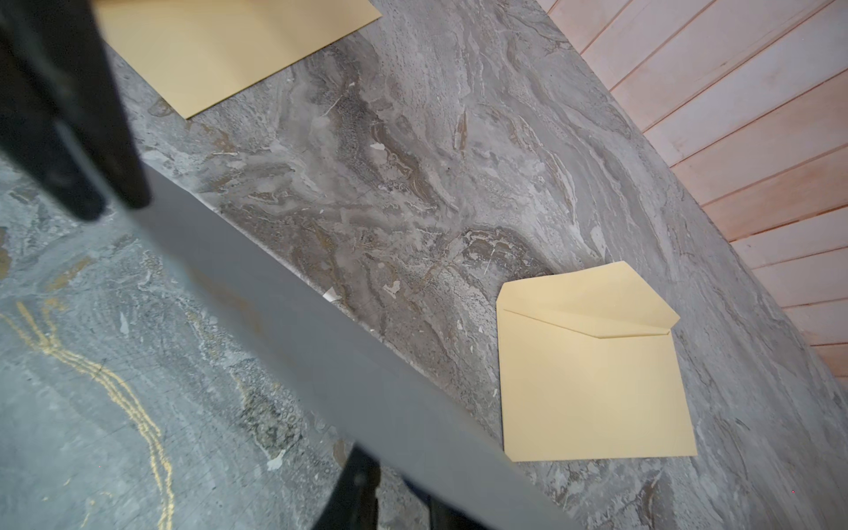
forward gripper travel left to the envelope at [593, 398] (cm) = 12.3
jaw tip to the paper at [201, 48] distance (cm) = 29.4
the envelope at [593, 398] lateral side relative to the gripper = right
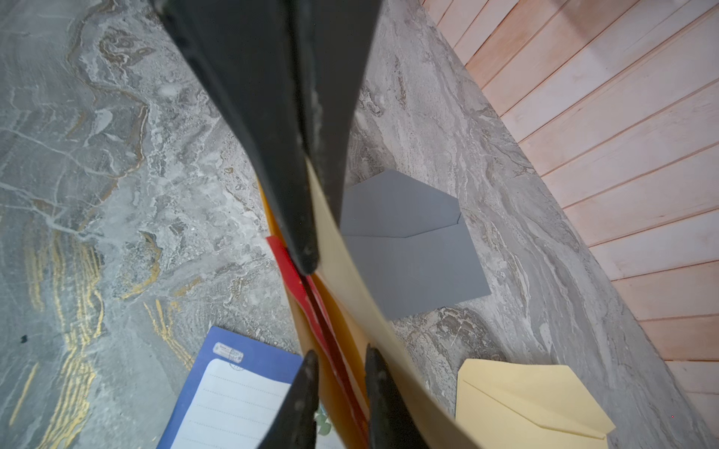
forward gripper travel left to the yellow envelope at [522, 406] (cm) = 10.6
jaw tip to the grey envelope at [403, 228] distance (cm) = 23.8
the yellow envelope at [522, 406] lateral side relative to the gripper = right
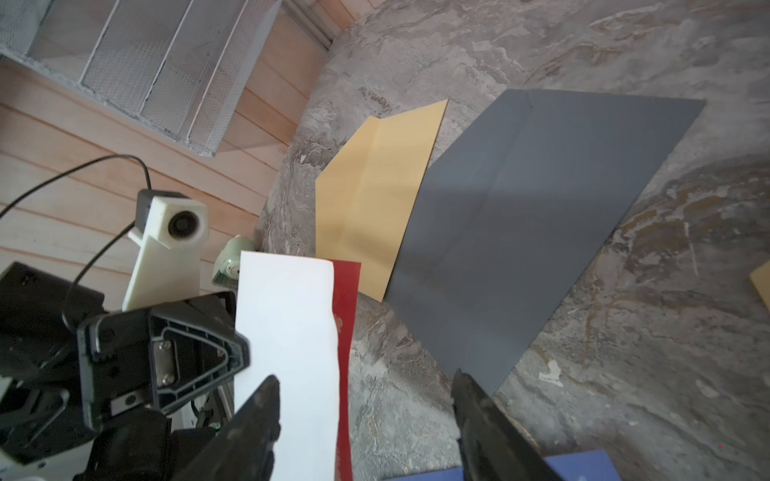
forward gripper travel left to the paper at [367, 184] (cm) = 28.8
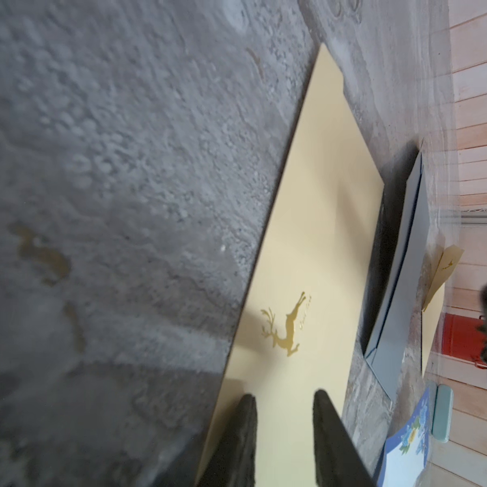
forward gripper travel left to the paper at [292, 349] (cm) = 2.3
